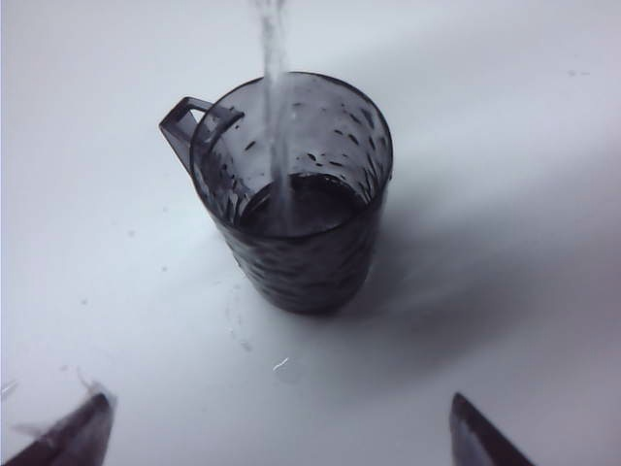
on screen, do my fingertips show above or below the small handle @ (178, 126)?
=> The fingertips appear below the small handle @ (178, 126) in the camera image.
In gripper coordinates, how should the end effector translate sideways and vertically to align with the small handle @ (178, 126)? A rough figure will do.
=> The in-plane displacement from the gripper axis to the small handle @ (178, 126) amounts to 2in to the left and 1in up.
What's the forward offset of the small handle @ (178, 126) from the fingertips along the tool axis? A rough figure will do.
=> Looks like 5in.
